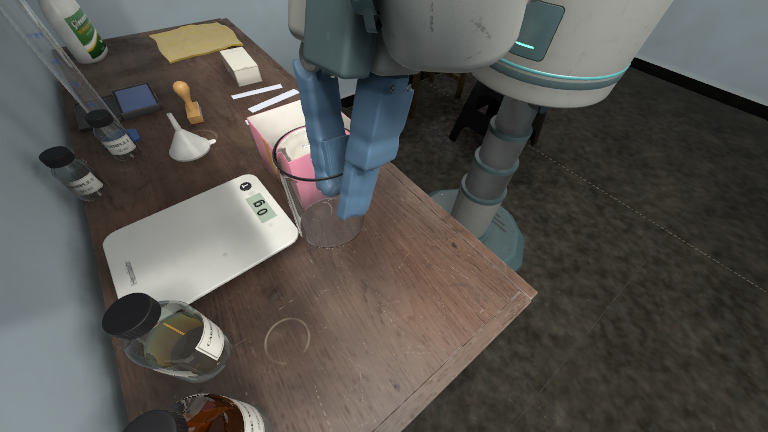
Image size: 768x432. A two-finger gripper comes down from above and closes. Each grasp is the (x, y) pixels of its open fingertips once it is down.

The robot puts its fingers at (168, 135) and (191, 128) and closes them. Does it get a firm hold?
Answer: Yes

